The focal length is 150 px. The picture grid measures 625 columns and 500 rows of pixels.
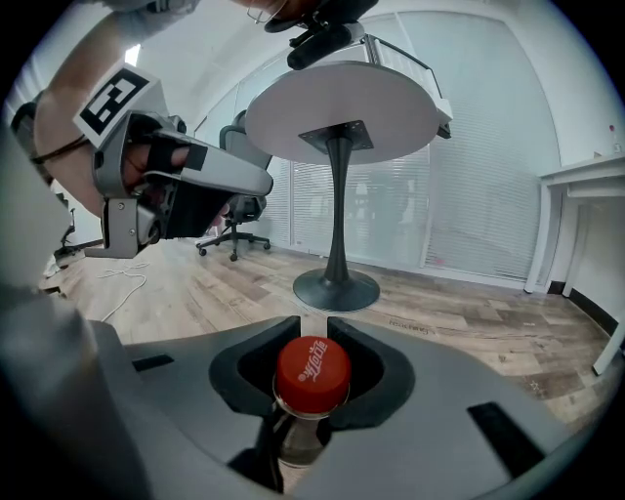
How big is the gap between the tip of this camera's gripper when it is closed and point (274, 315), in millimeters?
459

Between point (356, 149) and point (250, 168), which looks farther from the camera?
point (356, 149)

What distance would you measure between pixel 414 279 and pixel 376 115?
80.7 cm

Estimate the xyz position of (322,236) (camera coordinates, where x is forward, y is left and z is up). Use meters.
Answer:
(1.161, -0.067, 0.060)

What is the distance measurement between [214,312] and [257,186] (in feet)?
1.92

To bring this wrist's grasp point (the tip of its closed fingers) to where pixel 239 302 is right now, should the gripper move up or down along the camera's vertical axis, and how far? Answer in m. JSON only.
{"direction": "down", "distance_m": 0.191}

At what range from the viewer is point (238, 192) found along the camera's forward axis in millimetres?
114

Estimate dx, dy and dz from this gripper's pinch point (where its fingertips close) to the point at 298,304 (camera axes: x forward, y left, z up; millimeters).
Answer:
(463, 58, -189)

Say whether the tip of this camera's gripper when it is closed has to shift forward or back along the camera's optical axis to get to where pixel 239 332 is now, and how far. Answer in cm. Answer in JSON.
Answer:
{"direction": "back", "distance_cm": 3.7}

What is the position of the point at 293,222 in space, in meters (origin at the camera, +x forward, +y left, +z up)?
(1.295, 0.186, 0.199)

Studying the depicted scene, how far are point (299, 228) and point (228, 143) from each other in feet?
2.85

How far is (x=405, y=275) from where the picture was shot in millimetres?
784

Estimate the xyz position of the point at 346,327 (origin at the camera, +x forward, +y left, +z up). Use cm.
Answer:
(8.4, -2.0, -5.2)

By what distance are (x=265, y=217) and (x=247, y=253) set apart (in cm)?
45.5

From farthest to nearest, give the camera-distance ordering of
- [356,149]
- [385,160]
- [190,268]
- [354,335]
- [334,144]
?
[190,268] > [385,160] > [356,149] > [334,144] > [354,335]

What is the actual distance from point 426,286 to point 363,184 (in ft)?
2.39

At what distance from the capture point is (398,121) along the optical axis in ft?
1.21

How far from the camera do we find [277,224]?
1405mm

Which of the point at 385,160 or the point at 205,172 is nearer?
the point at 205,172

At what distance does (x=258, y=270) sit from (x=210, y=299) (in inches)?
14.40

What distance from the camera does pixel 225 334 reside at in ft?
0.21

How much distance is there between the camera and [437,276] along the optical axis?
74.1 cm

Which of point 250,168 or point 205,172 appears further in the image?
point 250,168

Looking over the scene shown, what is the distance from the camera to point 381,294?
2.030 feet

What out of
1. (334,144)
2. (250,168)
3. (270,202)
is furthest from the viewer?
(270,202)

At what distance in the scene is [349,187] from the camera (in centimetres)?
98.1

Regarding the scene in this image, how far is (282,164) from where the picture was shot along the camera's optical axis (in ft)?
4.11
